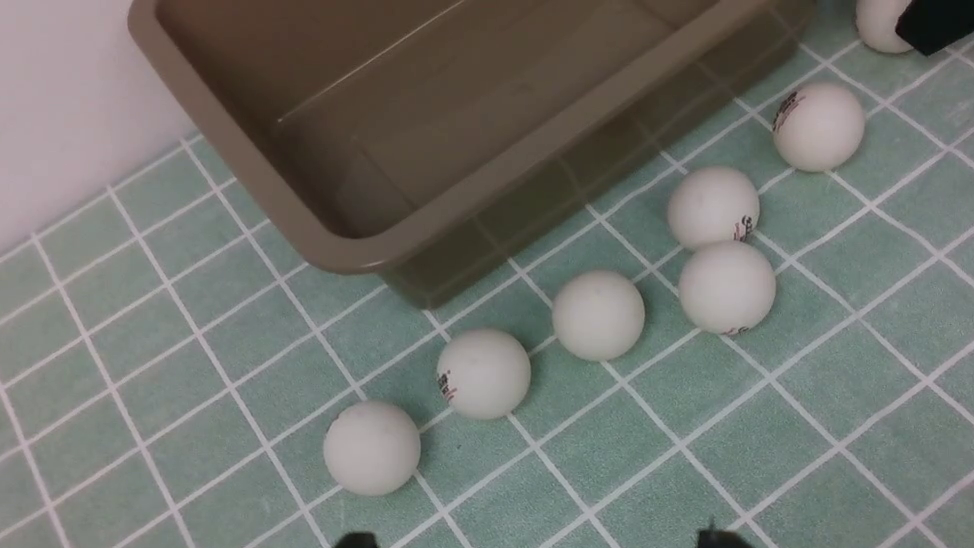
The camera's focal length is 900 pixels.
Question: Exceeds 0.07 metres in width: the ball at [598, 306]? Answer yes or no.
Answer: No

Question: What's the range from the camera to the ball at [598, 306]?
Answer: About 0.376 metres

